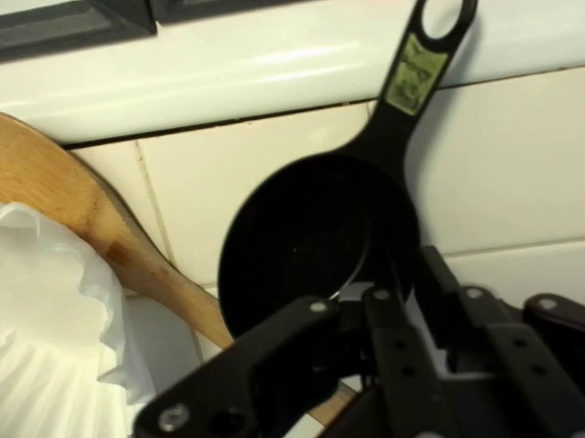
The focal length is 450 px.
Operator: What depth does the camera see the rectangular yellow-green handle label @ (x=415, y=74) at?
Robot: 0.180 m
Operator: What depth does the camera see the glossy white-tiled counter @ (x=528, y=176) at?
Robot: 0.202 m
Operator: What depth does the camera see the spot at (x=339, y=333) at?
Robot: 0.119 m
Operator: What depth does the camera see the spot at (x=75, y=78) at?
Robot: 0.221 m
Operator: What depth does the camera see the spot at (x=484, y=224) at?
Robot: 0.212 m
